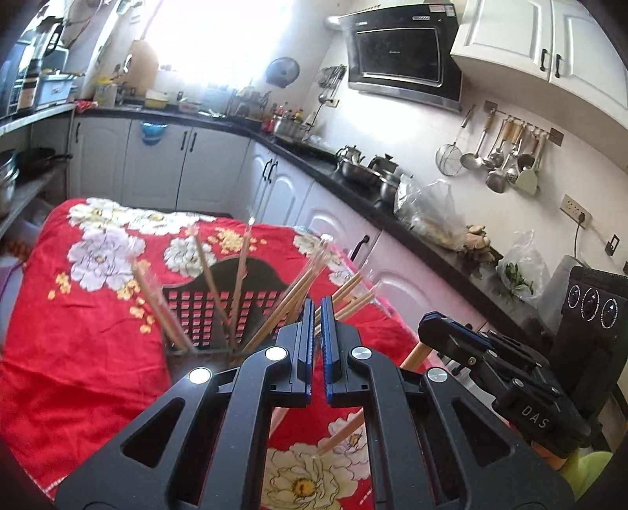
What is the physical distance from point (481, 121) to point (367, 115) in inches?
31.59

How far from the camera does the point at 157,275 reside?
0.358m

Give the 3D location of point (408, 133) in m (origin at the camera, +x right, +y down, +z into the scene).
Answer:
(0.539, -0.664, 1.192)

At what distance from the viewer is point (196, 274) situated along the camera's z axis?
0.403 meters

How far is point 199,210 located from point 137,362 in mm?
1576

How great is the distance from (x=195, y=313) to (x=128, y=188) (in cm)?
151.6

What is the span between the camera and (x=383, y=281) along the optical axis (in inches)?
26.87

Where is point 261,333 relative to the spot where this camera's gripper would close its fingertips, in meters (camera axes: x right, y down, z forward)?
(-0.055, 0.055, 0.116)

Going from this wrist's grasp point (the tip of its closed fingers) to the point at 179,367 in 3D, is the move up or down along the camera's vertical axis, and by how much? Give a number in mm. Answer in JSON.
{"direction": "down", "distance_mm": 77}

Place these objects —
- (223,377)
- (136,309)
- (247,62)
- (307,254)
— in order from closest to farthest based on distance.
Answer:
(223,377), (136,309), (307,254), (247,62)

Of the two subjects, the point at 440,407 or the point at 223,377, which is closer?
the point at 440,407

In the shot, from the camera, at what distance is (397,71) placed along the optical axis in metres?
1.060

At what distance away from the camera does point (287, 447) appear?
219 mm

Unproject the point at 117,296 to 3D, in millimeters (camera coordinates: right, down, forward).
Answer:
(-308, 73, 282)

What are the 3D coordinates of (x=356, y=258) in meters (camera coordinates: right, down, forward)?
(0.136, 0.025, 0.765)

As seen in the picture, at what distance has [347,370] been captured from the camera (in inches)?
3.07

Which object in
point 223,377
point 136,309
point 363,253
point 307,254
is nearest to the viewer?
point 223,377

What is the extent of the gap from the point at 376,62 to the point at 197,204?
155.6 centimetres

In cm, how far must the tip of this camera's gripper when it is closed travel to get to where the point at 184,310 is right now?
18.5

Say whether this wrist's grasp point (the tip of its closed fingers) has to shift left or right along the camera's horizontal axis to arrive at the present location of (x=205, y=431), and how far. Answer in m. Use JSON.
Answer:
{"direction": "left", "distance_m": 0.032}

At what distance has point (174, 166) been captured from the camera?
1.318m

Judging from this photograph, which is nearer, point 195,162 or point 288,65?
point 195,162

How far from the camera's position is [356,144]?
4.963ft

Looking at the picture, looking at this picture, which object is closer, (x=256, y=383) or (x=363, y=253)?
(x=256, y=383)

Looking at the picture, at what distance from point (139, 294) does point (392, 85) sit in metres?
1.533

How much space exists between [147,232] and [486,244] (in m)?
0.916

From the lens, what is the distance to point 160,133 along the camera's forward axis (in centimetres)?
108.9
